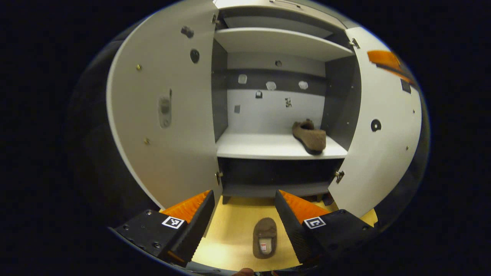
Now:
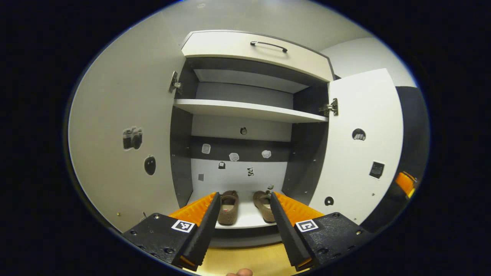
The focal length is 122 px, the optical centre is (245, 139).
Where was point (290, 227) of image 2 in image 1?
on the gripper
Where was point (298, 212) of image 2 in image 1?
on the gripper
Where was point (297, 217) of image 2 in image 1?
on the gripper
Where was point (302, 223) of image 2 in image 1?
on the gripper
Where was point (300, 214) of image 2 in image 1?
on the gripper
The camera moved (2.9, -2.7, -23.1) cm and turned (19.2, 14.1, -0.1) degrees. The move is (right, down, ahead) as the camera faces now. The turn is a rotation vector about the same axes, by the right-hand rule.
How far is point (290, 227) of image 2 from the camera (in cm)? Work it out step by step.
Same point in image 1: it moves with the camera, so can't triangulate
Depth by eye ≈ 6.7 cm
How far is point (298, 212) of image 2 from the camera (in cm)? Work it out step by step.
Same point in image 1: it moves with the camera, so can't triangulate
Depth by eye ≈ 9.0 cm
